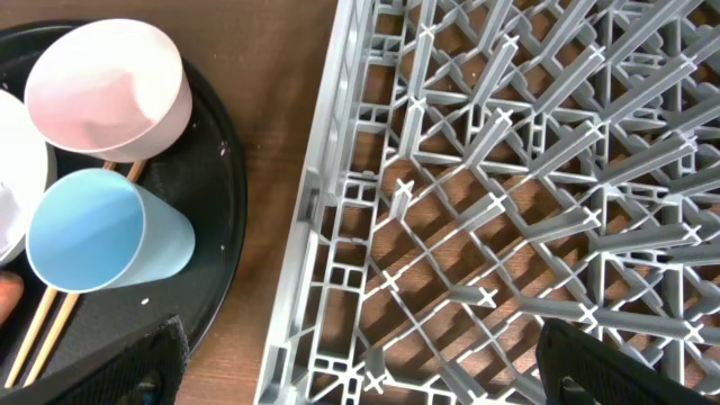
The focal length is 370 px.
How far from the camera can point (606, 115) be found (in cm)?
28.8

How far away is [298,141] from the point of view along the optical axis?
1.062 ft

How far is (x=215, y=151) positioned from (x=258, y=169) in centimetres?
4.1

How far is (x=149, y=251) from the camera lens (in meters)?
0.23

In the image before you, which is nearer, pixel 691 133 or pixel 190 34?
pixel 691 133

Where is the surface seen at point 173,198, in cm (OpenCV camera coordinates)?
(-15.8, -0.3, 31.3)

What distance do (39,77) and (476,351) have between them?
40.4 cm

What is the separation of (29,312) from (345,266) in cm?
26.6

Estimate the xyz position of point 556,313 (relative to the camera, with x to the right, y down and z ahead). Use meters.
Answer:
(0.119, 0.067, 0.217)

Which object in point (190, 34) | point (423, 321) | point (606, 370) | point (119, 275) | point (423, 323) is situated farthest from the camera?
point (190, 34)

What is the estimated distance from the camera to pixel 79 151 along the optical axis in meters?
0.27

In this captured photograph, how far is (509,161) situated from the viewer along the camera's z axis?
0.30 m

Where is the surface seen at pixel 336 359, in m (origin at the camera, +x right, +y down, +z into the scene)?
(-0.014, 0.114, 0.263)

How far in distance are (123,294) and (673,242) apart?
1.275 feet

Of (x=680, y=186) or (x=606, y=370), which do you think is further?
(x=680, y=186)

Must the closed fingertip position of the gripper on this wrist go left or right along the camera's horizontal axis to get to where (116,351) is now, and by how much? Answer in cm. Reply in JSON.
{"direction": "left", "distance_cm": 4.7}

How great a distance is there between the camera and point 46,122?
0.930ft

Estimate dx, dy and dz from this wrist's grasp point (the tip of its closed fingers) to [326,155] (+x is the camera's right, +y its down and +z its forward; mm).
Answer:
(-19, -64, 139)

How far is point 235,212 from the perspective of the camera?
0.29 m

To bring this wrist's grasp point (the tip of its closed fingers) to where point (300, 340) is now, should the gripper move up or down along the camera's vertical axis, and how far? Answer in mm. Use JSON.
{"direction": "down", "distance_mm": 70}

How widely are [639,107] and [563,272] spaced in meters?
0.15

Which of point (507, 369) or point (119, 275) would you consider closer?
point (119, 275)

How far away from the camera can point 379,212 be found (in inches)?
11.62

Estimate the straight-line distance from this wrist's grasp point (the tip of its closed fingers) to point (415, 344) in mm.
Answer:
203

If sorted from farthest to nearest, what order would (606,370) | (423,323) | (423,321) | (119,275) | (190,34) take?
(190,34), (423,323), (423,321), (119,275), (606,370)

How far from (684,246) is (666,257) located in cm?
1.3

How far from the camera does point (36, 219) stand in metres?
0.23
